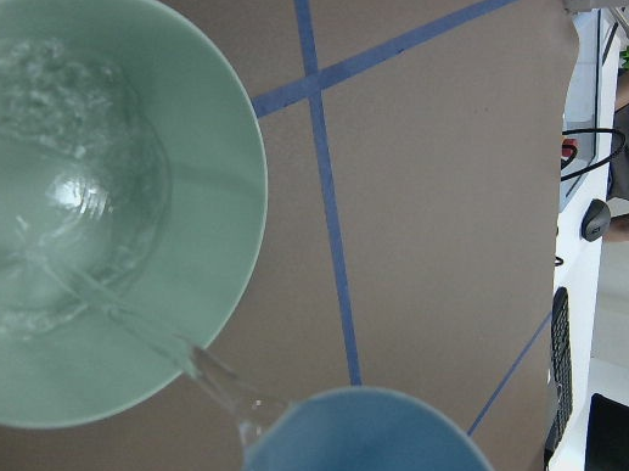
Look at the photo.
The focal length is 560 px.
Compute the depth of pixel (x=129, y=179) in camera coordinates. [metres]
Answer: 0.200 metres
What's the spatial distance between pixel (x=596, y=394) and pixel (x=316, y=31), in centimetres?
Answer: 82.8 centimetres
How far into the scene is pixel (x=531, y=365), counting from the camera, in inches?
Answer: 26.8 inches
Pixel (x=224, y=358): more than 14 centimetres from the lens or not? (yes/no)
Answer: yes
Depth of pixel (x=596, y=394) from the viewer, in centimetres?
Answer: 87.9 centimetres
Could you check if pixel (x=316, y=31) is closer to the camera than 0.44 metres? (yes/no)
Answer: yes
